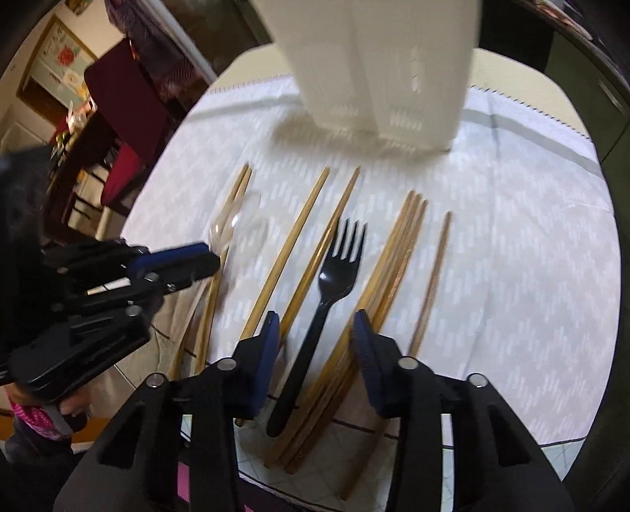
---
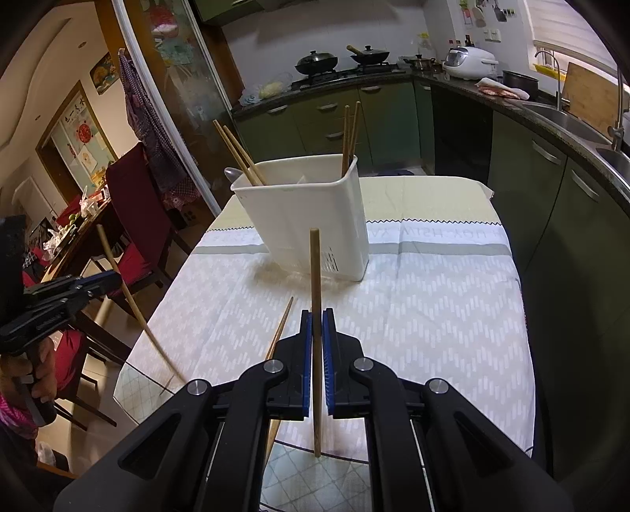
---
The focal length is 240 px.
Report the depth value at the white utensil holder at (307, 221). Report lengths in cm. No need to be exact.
It's 26 cm away.
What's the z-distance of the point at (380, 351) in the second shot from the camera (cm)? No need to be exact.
25 cm.
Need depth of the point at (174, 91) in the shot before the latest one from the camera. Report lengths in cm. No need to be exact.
Somewhere near 92 cm.
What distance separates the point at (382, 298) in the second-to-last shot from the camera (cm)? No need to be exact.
About 19 cm.
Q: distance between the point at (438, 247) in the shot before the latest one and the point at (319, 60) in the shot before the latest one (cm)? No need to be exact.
Looks like 17 cm.
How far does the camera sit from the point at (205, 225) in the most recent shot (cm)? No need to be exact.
It's about 153 cm away.
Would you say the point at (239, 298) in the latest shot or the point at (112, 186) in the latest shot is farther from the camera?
The farther one is the point at (112, 186) in the latest shot.
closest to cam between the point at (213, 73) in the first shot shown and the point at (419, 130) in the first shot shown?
The point at (419, 130) in the first shot shown, by the look of it.
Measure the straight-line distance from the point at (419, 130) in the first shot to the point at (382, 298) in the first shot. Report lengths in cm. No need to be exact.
Around 15 cm, point to point.
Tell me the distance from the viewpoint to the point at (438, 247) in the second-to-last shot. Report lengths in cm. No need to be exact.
Its depth is about 18 cm.
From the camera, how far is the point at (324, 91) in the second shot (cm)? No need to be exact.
133 cm, roughly.
